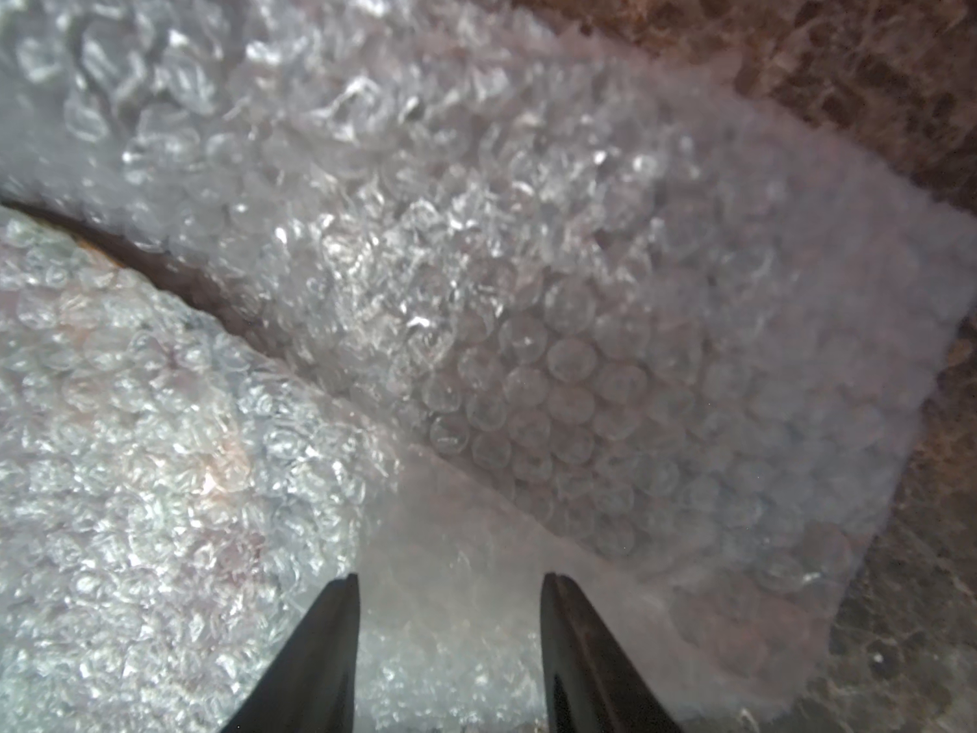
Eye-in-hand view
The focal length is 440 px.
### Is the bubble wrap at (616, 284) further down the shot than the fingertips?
no

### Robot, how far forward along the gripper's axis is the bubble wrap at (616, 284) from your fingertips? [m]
0.047

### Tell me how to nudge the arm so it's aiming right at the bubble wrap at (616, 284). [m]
0.044 right; 0.052 up

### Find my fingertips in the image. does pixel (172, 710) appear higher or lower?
lower

